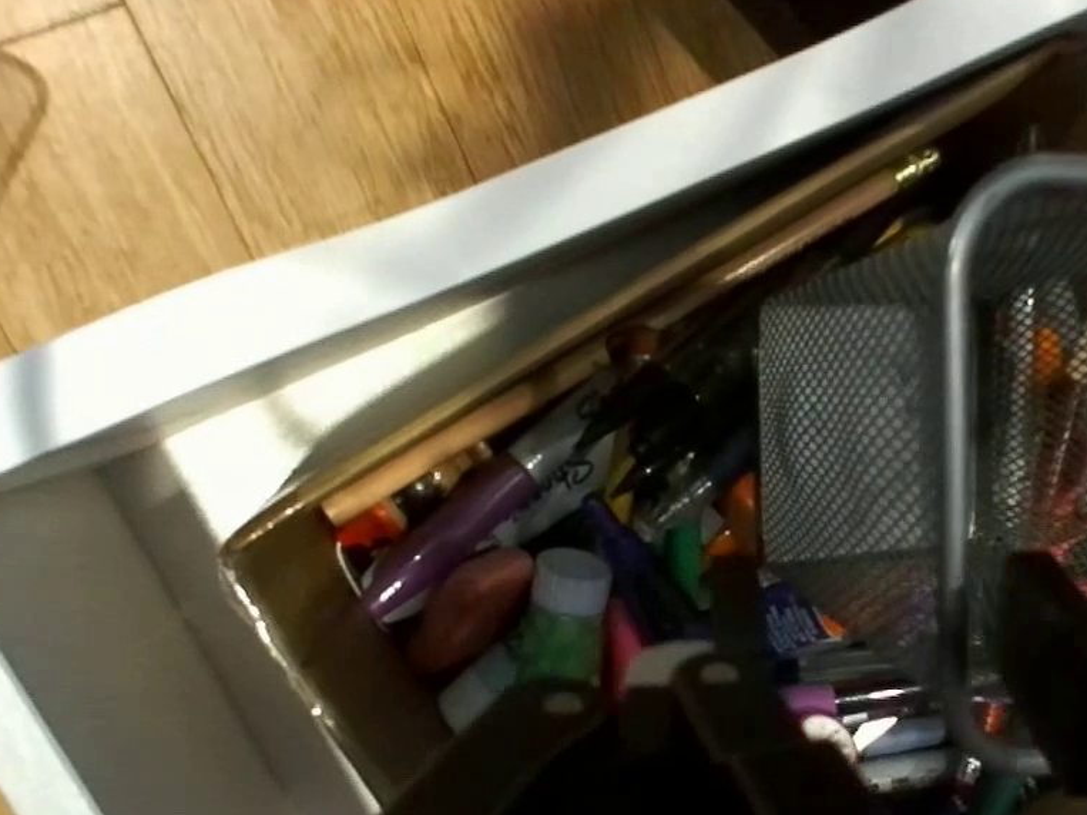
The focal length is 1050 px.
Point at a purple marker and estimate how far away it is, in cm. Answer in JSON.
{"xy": [499, 486], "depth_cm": 25.0}
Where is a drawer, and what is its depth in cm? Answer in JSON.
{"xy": [170, 717], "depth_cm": 25.8}
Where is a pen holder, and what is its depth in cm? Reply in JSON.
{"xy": [1082, 382], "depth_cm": 30.6}
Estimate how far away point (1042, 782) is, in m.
0.307
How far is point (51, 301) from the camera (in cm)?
58.3
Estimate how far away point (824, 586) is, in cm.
23.1
